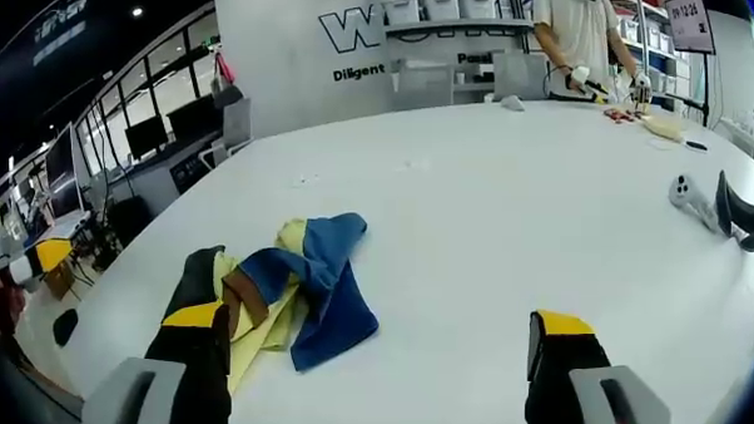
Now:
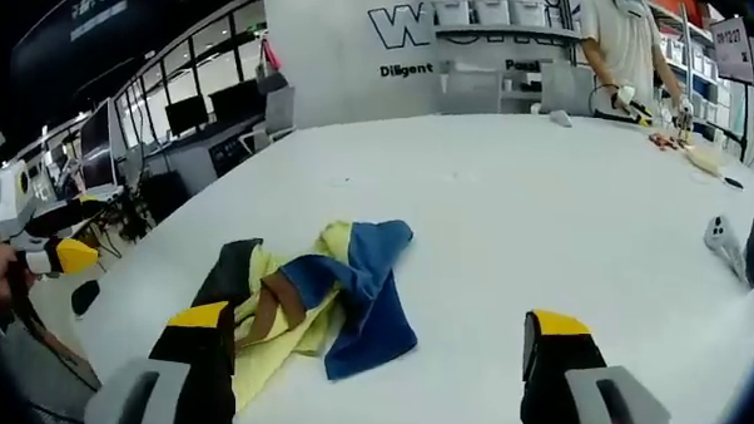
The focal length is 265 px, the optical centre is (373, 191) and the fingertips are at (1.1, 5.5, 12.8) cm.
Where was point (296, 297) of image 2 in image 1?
[256, 293]
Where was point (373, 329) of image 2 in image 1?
[334, 317]
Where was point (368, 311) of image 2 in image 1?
[328, 301]
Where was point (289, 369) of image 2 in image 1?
[259, 365]
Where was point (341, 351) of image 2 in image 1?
[305, 341]
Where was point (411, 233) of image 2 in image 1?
[365, 224]
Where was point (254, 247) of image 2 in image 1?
[216, 254]
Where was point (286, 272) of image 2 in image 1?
[244, 270]
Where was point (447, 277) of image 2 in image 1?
[404, 262]
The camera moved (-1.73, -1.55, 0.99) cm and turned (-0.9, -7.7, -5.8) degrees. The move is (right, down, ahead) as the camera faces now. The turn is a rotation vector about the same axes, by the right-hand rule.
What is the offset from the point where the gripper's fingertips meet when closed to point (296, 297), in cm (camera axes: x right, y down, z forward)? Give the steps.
Same point in image 1: (256, 293)
Lens distortion: too large to triangulate
Estimated depth ≈ 21.6 cm
Right of the camera ≈ -6.9 cm
Down from the camera ≈ 9.5 cm
From the fingertips = (right, down, depth) - fingertips = (-6.9, 9.5, 21.6) - (1.1, 5.5, 12.8) = (-8.0, 4.0, 8.8) cm
Between the fingers? no
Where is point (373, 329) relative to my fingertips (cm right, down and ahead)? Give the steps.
Same point in image 1: (334, 317)
Lens distortion: too large to triangulate
Estimated depth ≈ 22.8 cm
Right of the camera ≈ 0.0 cm
Down from the camera ≈ 13.1 cm
From the fingertips = (right, down, depth) - fingertips = (0.0, 13.1, 22.8) - (1.1, 5.5, 12.8) = (-1.1, 7.6, 10.0) cm
Between the fingers? no
